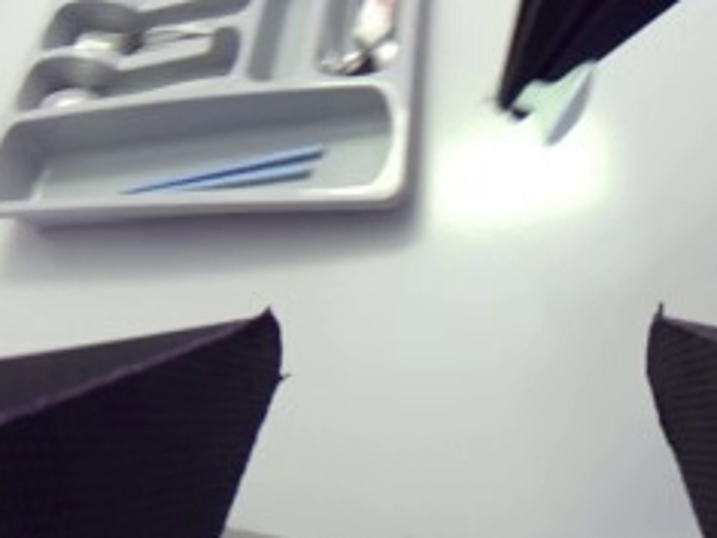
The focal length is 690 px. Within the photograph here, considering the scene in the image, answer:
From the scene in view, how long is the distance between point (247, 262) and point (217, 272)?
24 millimetres

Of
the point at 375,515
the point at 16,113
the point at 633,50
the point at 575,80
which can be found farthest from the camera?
the point at 16,113

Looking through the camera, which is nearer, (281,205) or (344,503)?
(344,503)

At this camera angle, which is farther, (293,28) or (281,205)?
(293,28)

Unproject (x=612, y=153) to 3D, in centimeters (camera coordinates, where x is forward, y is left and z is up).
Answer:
(39.6, -15.5, 6.9)

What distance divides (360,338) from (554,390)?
118mm

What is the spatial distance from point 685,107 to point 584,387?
18.8 cm

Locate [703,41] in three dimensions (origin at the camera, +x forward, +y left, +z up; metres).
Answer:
(0.400, -0.230, 0.149)

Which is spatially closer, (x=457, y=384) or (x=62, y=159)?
(x=457, y=384)

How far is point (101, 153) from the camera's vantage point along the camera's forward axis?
543 millimetres

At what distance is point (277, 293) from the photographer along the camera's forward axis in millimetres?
442

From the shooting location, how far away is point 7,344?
1.675 feet

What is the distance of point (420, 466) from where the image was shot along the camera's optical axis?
1.218ft

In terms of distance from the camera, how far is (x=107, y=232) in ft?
1.685

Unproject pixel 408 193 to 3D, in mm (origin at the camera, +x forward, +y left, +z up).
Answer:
(436, -32, 48)

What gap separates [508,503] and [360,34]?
34.2 centimetres

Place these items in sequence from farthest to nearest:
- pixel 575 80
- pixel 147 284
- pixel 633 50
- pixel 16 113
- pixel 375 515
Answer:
pixel 16 113
pixel 147 284
pixel 633 50
pixel 375 515
pixel 575 80

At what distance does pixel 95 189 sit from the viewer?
533 mm

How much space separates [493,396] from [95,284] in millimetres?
306

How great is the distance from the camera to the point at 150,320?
47.0 centimetres

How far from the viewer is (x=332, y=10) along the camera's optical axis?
48.5cm

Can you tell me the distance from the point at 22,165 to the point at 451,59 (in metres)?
0.371

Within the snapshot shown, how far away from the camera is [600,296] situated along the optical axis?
1.212 feet
